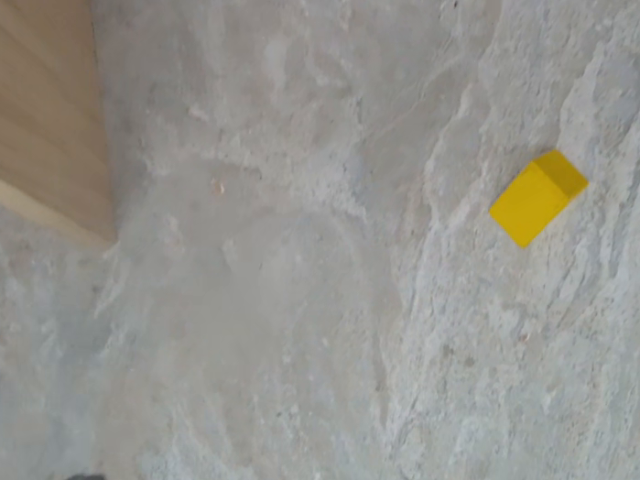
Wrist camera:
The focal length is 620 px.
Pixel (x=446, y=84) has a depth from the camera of 389 mm.
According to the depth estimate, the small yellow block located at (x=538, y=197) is 343 mm from the camera.
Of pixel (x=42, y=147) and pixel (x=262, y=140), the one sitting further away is pixel (x=262, y=140).
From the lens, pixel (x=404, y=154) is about 382 mm away.
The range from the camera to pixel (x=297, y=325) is 368 mm.
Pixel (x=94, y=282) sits 393 mm from the camera.
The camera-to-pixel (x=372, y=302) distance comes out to 363 mm.
